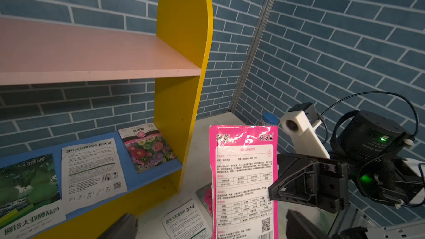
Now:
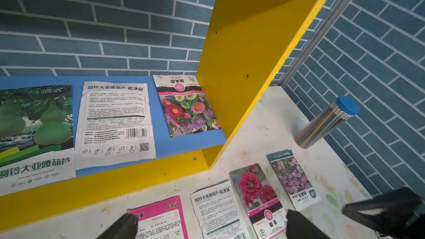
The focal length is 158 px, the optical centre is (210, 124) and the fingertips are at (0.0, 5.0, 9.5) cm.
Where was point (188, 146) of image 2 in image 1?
[153, 177]
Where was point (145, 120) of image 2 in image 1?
[115, 166]
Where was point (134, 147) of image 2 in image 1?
[109, 187]
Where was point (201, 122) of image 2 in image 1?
[160, 156]
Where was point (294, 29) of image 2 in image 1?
[194, 94]
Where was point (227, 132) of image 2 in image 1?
[181, 159]
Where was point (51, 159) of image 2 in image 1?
[44, 211]
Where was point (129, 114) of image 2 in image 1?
[102, 164]
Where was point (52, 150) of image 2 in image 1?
[44, 204]
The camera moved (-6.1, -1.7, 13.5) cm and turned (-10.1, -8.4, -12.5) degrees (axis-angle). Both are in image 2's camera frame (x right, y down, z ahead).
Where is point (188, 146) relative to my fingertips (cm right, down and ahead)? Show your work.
Match in image 1: (153, 177)
Lens distortion: small
With the camera's turn undone = (153, 177) rotated by (10.1, 8.4, 12.5) degrees = (173, 136)
Disparity in x = 173 - 188 = -15 px
Pixels from centre = 173 - 210 = -37 px
Depth = (focal length × move right - pixels from centre × move ahead) / disparity = (158 × (-6.1) - (-37) × 13.5) / (-15) = (-963.8 - (-499.5)) / (-15) = -464.3 / (-15) = 31.0 cm
Right of the camera ≈ -4.2 cm
Down from the camera ≈ 4.0 cm
From the fingertips = (right, down, depth) - fingertips = (-4.2, 4.0, 31.0) - (0.0, 5.0, 9.5) = (-4.2, -1.0, 21.5) cm
Is that point where the fingertips would close? no
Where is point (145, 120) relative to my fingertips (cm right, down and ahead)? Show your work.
Match in image 1: (115, 166)
Lens distortion: small
With the camera's turn undone = (115, 166) rotated by (10.1, 8.4, 12.5) degrees = (142, 118)
Disparity in x = 142 - 145 = -3 px, too small to triangulate
Estimated depth ≈ 29.8 cm
Right of the camera = (x - centre x) × depth / focal length = (145 - 210) × 29.8 / 158 = -12.3 cm
Down from the camera = (y - centre y) × depth / focal length = (120 - 124) × 29.8 / 158 = -0.8 cm
From the fingertips = (right, down, depth) - fingertips = (-12.3, -0.8, 29.8) - (0.0, 5.0, 9.5) = (-12.3, -5.8, 20.3) cm
Is that point where the fingertips would close? no
